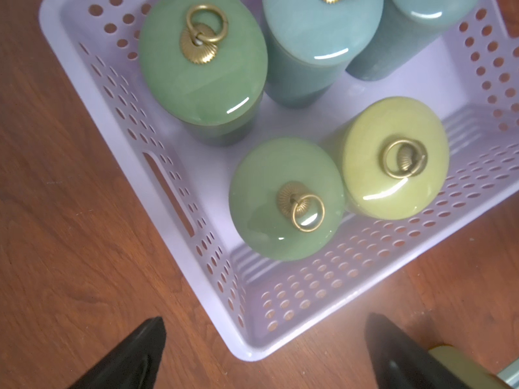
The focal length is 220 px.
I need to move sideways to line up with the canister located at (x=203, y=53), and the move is 38 mm to the left.
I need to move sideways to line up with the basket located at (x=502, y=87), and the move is 231 mm to the right.
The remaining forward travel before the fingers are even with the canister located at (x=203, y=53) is 89 mm.
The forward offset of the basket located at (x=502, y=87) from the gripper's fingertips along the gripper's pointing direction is 175 mm.
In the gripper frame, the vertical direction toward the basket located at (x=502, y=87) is up.
